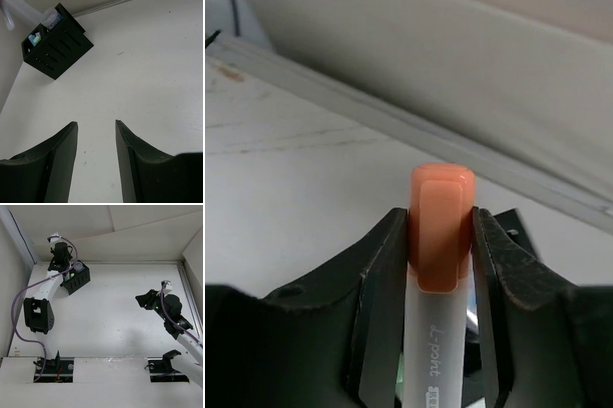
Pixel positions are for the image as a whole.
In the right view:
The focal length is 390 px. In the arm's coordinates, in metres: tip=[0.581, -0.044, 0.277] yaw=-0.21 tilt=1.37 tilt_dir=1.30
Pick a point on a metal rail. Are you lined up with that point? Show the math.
Metal rail: pixel (313, 87)
Going straight down, the gripper lands at: (440, 215)
Error right in the image ≈ -0.095 m
Error up in the image ≈ 0.245 m
Image right, in the arm's axes = (cos(yaw), sin(yaw)) = (cos(-0.21), sin(-0.21)) = (0.978, -0.208)
Image up, in the arm's axes = (-sin(yaw), cos(yaw)) = (0.208, 0.978)
Move = error right * image right + error up * image up = -0.095 * (0.978, -0.208) + 0.245 * (0.208, 0.978) = (-0.042, 0.259) m
Goal = tip + move = (0.581, -0.044) + (-0.042, 0.259) = (0.539, 0.215) m
Distance to move = sqrt((-0.042)^2 + 0.259^2) = 0.262 m
Lined up (within 0.02 m)? 0.262 >= 0.02, so no
